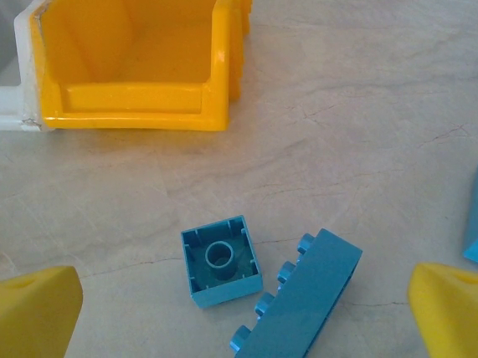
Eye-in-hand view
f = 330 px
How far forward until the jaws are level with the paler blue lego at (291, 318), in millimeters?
15
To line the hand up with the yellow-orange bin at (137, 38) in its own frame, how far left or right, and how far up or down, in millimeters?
100 left; 37 up
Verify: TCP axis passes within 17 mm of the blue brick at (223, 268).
nope
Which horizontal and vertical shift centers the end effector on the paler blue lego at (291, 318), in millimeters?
18 right; 34 down
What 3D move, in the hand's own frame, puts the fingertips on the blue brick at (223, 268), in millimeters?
9 left; 34 down; 39 forward
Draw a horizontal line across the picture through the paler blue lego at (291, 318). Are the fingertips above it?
yep
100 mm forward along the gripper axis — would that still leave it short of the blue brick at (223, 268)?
nope
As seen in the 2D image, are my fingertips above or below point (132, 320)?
above
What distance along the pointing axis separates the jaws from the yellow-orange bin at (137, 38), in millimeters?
265
